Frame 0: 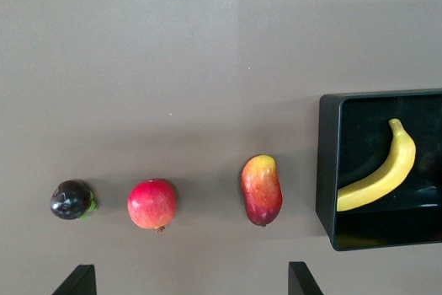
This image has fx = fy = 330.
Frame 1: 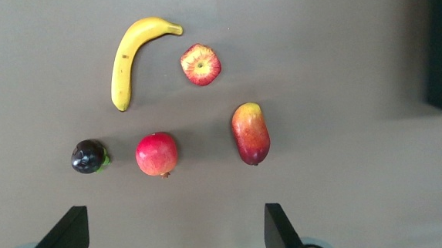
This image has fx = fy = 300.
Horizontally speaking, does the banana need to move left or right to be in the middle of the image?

right

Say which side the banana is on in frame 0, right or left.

right

